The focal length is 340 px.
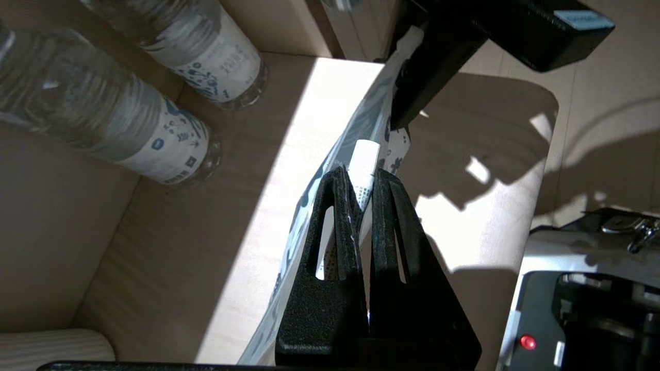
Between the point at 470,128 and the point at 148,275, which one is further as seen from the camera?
the point at 148,275

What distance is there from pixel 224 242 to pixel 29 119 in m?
0.158

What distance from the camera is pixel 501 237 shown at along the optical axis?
23.0 cm

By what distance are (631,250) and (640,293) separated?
1.149 ft

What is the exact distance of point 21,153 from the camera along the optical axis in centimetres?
25.1

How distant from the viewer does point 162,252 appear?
31.5 centimetres

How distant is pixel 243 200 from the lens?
0.302 m

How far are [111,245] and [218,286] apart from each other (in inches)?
5.60

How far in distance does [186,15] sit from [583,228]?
30.51 inches

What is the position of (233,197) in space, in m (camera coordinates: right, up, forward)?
(-0.090, -0.006, 0.307)

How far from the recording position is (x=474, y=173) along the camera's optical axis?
0.800 ft

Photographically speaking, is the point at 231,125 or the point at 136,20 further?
the point at 231,125

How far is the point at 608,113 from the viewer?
0.942 metres

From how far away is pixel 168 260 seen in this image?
0.310 metres

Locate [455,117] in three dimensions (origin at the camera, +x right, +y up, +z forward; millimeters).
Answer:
(97, 58, 261)

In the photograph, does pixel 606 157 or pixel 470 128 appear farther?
pixel 606 157

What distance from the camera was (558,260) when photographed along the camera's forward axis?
0.646 metres

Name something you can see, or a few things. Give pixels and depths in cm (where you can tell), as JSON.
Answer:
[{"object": "wooden shelf board", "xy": [206, 232], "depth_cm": 30.5}, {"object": "printed bag", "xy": [304, 203]}]
